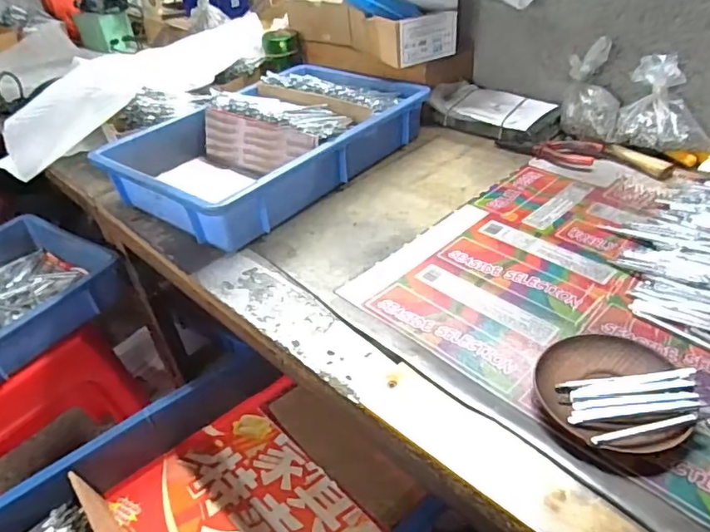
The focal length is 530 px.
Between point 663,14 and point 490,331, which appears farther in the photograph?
point 663,14

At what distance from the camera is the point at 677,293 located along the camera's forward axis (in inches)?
19.90

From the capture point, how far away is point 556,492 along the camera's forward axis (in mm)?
367

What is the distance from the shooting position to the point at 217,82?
3.056ft

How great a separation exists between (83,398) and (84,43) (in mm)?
1201

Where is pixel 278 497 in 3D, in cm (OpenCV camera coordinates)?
(-8.2, 24.6, 55.7)

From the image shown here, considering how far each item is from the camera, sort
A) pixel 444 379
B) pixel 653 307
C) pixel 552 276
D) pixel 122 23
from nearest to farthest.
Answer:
pixel 444 379 < pixel 653 307 < pixel 552 276 < pixel 122 23

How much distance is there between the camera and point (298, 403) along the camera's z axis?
642mm

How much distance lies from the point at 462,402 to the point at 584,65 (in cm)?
55.2

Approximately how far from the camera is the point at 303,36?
102.3 cm

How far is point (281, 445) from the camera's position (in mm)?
607

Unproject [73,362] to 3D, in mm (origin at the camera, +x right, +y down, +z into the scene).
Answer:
(-423, 144, 790)

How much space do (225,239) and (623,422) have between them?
0.441m

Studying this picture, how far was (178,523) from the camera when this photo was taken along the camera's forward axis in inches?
21.42

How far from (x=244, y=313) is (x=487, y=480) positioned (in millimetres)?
291

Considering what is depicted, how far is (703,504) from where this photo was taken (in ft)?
1.150

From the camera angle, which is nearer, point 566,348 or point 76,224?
point 566,348

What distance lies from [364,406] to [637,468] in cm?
20.7

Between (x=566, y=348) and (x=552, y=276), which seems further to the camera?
(x=552, y=276)

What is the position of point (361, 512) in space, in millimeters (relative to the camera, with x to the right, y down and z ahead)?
(6, 251, 534)

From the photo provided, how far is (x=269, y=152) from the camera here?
75.6 centimetres

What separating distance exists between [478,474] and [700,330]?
261 millimetres

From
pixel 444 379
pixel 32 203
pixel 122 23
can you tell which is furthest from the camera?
pixel 122 23
